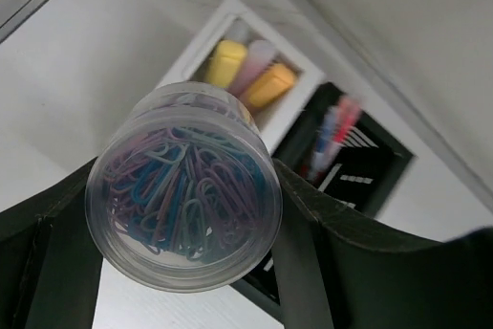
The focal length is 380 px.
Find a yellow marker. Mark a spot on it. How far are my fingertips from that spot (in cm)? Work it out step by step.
Where the fingertips would meet: at (189, 164), depth: about 14.9 cm
Yellow marker: at (230, 54), depth: about 30.1 cm
Ahead = object depth - fingertip depth = 30.1 - 14.9 = 15.2 cm
Right of the fingertips: about 2.7 cm
Down from the fingertips: about -7.2 cm
Distance = sqrt(ahead^2 + right^2 + down^2) = sqrt(15.2^2 + 2.7^2 + (-7.2)^2) = 17.0 cm
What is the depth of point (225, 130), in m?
0.115
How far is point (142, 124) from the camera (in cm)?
11.6
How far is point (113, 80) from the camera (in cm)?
41.0
